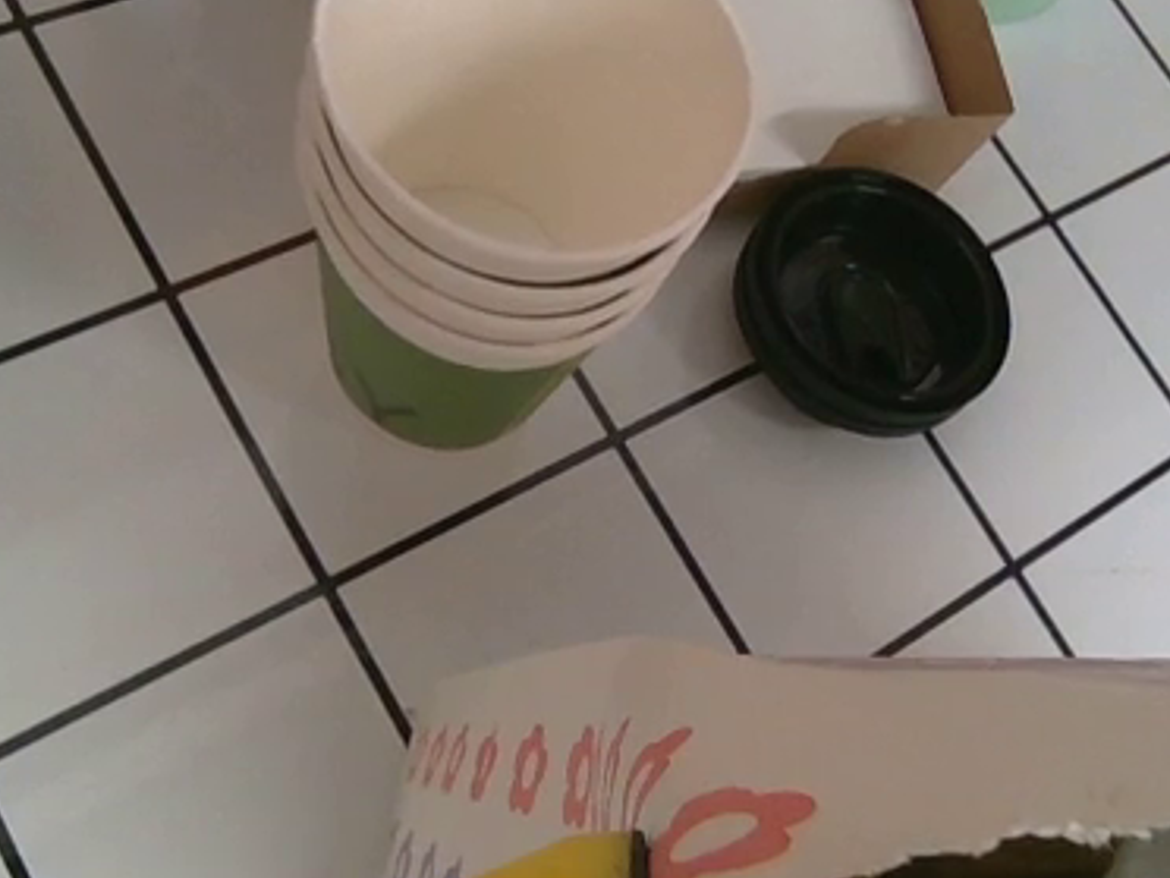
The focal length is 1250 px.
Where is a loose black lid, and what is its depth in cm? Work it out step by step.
Location: (872, 300)
Endpoints: (747, 242), (998, 368)
Size in the image = √((998 - 747)² + (368 - 242)²) = 281 px
Real size ≈ 9.1 cm
Depth = focal length × real size / size in the image = 1250 × 9.1 / 281 = 40.5 cm
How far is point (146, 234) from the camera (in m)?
0.370
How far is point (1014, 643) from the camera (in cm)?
40.6
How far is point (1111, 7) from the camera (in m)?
0.518
